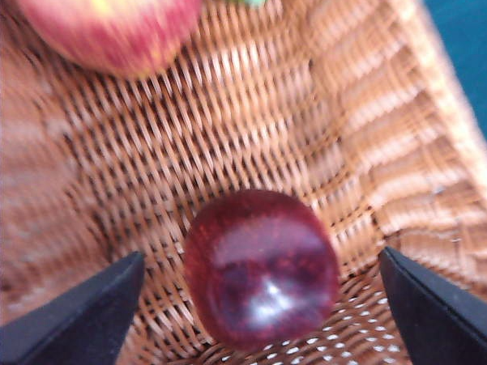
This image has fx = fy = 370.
**Would the NumPy slice img[:, img.shape[1] // 2:] include the part of the wicker basket near (x=319, y=95)?
a: no
b: yes**
b

**To tow the apple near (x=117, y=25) further from the centre of the photo, which side of it should the rope be tied to, left or right?
a: right
b: left**
b

**If the image were mirrored left to right before planning, on which side, left or right, would the apple appear?
a: left
b: right**
b

